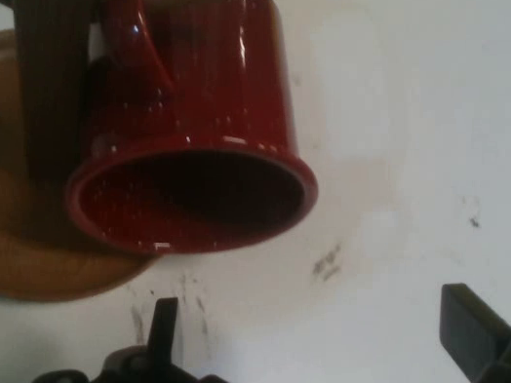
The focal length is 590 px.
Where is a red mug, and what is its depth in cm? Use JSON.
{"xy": [193, 168], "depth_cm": 29.0}
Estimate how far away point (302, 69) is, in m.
0.362
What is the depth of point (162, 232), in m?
0.269
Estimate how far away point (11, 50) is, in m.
0.312
